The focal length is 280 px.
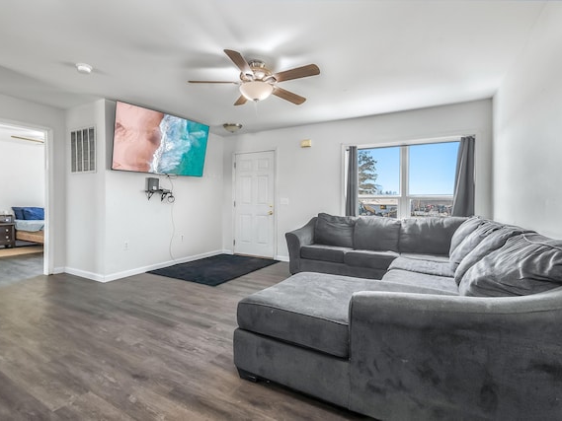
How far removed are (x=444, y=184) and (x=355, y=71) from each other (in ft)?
7.61

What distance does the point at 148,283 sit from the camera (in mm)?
3800

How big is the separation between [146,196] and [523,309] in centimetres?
459

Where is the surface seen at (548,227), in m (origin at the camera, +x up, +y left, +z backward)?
(-0.12, -1.84, -1.94)

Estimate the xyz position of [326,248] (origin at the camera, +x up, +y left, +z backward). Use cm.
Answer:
(-54, -64, -396)

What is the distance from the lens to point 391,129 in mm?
4416

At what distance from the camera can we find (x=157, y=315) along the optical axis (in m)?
2.77

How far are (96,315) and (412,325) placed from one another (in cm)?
285

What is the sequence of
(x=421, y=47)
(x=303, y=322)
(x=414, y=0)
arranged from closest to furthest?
(x=303, y=322) → (x=414, y=0) → (x=421, y=47)

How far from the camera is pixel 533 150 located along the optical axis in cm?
222

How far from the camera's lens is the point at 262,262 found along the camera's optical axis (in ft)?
16.5

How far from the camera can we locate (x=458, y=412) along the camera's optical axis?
3.93 feet

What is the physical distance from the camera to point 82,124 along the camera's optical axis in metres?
4.11

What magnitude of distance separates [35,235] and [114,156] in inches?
162

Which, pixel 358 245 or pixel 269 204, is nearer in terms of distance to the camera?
pixel 358 245

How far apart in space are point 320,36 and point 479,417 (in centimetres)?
265

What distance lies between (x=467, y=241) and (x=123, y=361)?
9.46 ft

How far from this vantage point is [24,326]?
2485 millimetres

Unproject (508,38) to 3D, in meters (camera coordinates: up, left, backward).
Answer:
(1.45, -1.92, -2.39)

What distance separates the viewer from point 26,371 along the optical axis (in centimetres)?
185

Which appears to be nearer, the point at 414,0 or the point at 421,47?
the point at 414,0

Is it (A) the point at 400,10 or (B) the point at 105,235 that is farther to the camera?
(B) the point at 105,235

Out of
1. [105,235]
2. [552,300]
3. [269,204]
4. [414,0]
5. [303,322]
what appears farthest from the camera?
[269,204]
